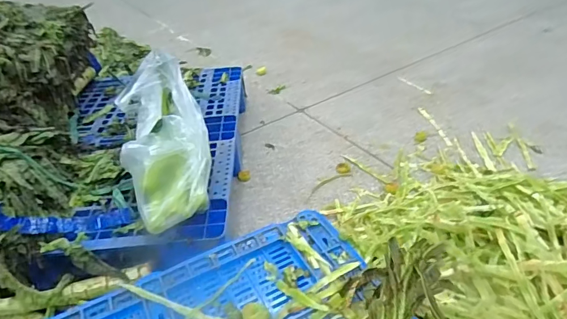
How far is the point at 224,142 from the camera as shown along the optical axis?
4.247ft

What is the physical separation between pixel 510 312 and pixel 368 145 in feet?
2.95

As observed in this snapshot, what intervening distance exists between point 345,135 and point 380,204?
41.7 cm

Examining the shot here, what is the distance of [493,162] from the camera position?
1.37 meters

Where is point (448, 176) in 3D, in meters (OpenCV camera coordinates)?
(0.516, 0.052, 1.296)

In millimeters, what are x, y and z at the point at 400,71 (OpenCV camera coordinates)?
(569, -429, 2011)

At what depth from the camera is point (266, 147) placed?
60.62 inches

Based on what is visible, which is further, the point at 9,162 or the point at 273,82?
the point at 273,82

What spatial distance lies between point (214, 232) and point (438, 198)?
2.102 feet

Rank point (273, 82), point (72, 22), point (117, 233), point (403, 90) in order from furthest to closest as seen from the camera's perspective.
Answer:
1. point (273, 82)
2. point (403, 90)
3. point (72, 22)
4. point (117, 233)

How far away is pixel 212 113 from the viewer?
1.47 m

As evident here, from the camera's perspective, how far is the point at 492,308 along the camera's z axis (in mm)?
657

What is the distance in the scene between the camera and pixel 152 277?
0.62 metres

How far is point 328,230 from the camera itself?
664mm

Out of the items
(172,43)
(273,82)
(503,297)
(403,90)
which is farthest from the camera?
(172,43)

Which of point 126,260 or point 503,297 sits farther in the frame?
point 126,260

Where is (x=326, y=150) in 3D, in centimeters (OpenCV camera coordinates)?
(15.4, -3.4, 148.6)

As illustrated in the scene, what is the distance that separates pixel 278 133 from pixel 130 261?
2.401 feet

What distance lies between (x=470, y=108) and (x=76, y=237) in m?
1.50

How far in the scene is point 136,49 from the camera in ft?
7.44

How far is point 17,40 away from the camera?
135.3 centimetres

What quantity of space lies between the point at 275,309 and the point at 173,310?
0.14 meters

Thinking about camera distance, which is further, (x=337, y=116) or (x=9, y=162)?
(x=337, y=116)
